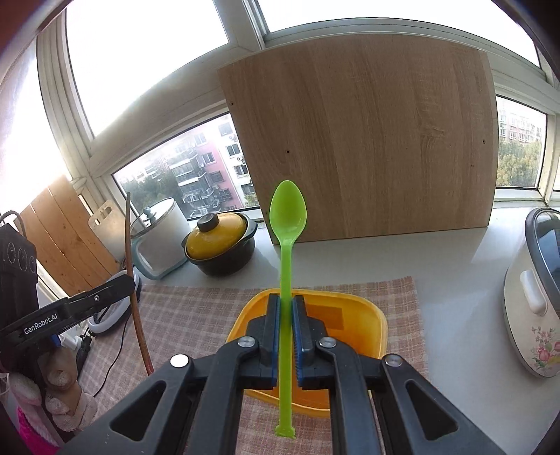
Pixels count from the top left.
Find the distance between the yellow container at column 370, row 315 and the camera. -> The camera is 182mm from the yellow container at column 370, row 315.
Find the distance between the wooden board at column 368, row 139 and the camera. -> The camera is 327mm from the wooden board at column 368, row 139.
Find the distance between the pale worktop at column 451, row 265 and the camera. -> The camera is 318mm from the pale worktop at column 451, row 265.
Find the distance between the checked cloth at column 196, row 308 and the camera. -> The camera is 420mm from the checked cloth at column 196, row 308.
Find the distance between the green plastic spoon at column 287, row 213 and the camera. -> The camera is 145mm from the green plastic spoon at column 287, row 213.
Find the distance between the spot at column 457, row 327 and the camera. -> The camera is 235mm from the spot at column 457, row 327.
